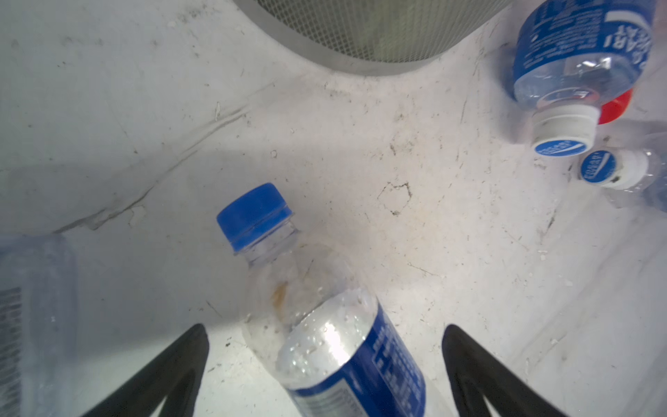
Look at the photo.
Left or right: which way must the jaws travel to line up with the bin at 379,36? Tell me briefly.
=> I'd say right.
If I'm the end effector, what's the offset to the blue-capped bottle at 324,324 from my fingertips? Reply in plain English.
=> Approximately 0.1 cm to the left, 0.9 cm up and 0.1 cm back.
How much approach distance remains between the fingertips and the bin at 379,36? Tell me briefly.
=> That'd be 8.1 cm.
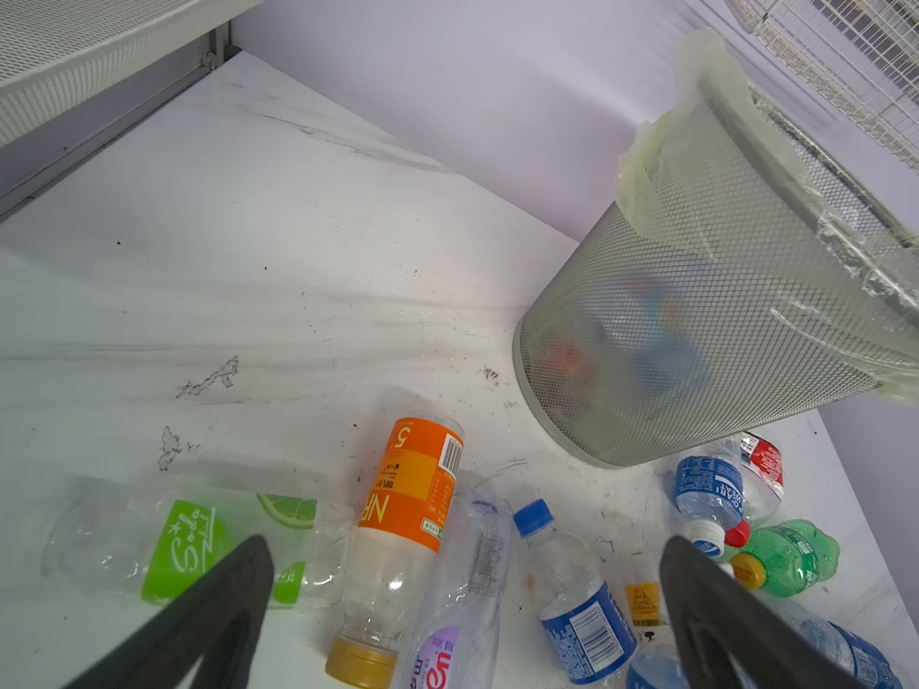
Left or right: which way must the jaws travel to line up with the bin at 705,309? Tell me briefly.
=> I'd say right.
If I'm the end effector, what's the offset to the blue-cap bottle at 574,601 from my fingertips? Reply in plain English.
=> Approximately 7.6 cm to the right, 20.0 cm down and 10.9 cm forward.
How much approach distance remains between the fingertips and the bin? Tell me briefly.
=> That'd be 17.9 cm.
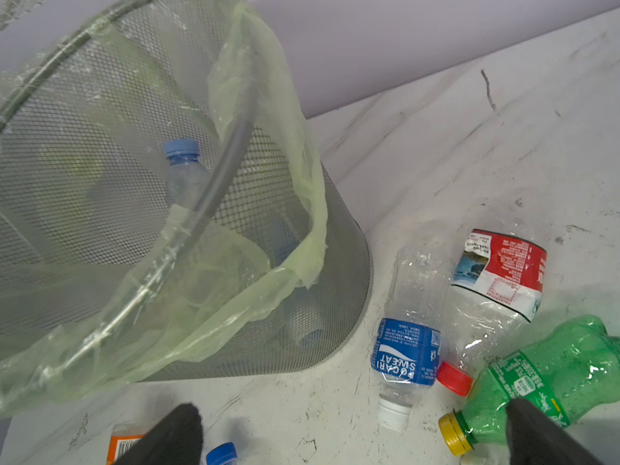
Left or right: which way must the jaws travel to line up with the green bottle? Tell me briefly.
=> I'd say right.
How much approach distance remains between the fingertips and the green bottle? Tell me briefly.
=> That'd be 11.8 cm.
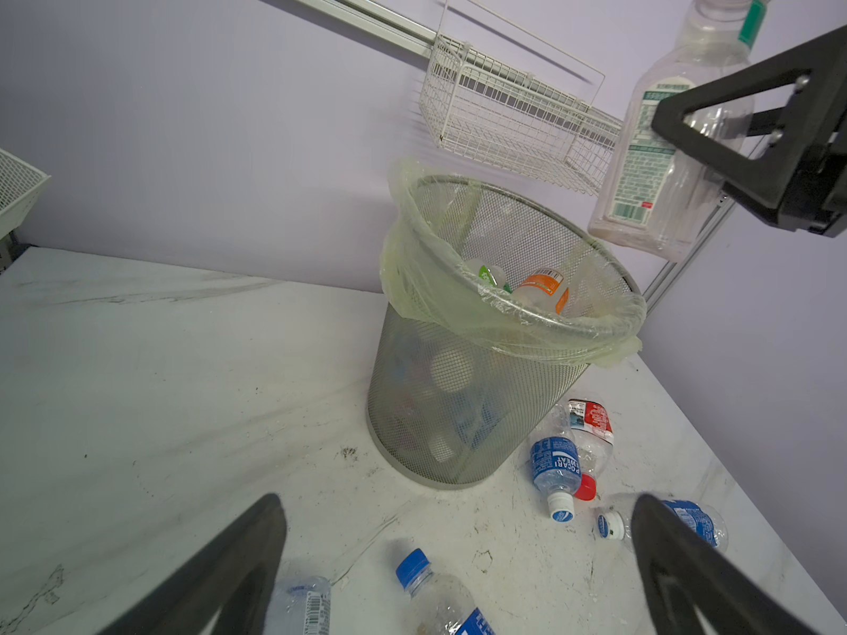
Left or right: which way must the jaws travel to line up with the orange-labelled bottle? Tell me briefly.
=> I'd say right.
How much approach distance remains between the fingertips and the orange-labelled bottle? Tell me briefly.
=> That'd be 31.8 cm.
